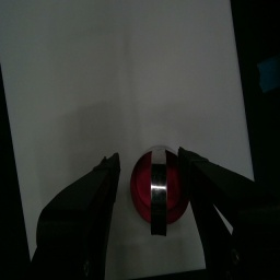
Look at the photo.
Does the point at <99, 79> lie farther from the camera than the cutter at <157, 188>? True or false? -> true
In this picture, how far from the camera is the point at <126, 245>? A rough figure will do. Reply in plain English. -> 18cm from the camera.
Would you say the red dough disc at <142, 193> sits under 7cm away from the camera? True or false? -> false
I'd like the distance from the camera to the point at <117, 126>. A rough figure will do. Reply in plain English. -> The point at <117, 126> sits about 18cm away.
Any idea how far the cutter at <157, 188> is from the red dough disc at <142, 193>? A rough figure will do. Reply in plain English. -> I get 5cm.
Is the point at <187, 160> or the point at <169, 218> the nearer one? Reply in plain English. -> That would be the point at <187, 160>.
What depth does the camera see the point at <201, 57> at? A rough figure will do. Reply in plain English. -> About 17cm.
